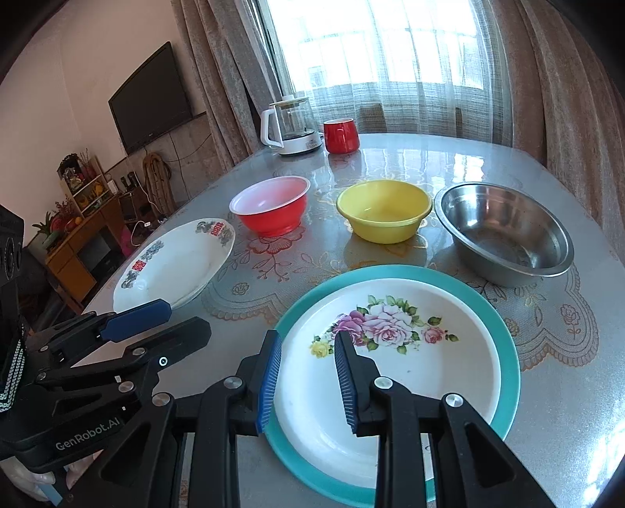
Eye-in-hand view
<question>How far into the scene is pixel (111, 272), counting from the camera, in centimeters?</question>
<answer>203.2 cm</answer>
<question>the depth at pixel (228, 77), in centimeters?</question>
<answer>77.9 cm</answer>
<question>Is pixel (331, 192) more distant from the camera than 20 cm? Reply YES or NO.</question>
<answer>YES</answer>
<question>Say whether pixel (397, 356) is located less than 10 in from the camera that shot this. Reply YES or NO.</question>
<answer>YES</answer>
